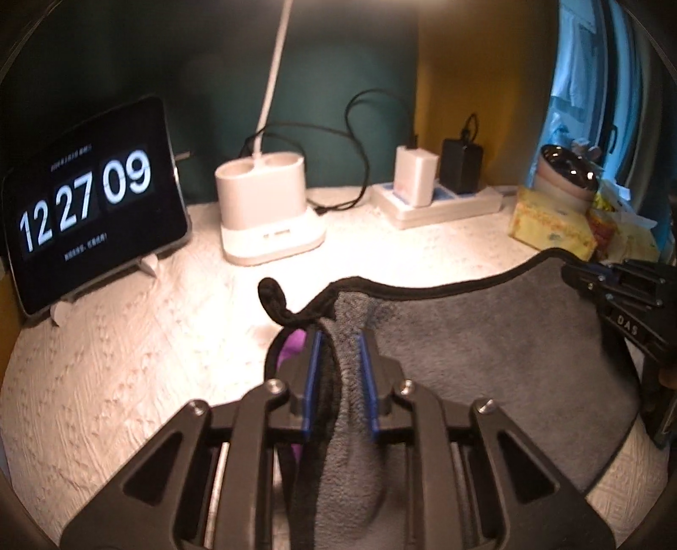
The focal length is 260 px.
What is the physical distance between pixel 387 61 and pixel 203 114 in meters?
0.222

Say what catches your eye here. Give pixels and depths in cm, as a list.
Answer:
- white textured table cover (127, 360): 14.1 cm

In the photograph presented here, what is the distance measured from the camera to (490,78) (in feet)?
0.766

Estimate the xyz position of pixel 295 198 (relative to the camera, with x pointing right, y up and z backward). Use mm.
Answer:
(-42, 77, -257)

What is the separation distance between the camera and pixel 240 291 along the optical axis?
202 millimetres

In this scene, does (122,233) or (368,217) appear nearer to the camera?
(122,233)

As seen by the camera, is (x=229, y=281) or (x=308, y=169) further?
(x=308, y=169)

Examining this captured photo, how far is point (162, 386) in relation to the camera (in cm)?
13.2

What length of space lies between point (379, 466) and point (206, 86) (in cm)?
35.9

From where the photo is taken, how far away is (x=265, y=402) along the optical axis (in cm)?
6.8

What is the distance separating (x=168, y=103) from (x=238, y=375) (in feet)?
0.973

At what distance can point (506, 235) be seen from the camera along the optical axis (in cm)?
27.8

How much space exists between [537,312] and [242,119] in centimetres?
35.0

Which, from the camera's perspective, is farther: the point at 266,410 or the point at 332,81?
the point at 332,81

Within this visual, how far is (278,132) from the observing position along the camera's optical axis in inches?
10.09

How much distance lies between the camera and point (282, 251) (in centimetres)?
23.3

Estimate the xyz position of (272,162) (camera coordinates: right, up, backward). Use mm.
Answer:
(-67, 116, -250)

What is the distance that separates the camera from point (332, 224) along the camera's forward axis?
0.282 metres
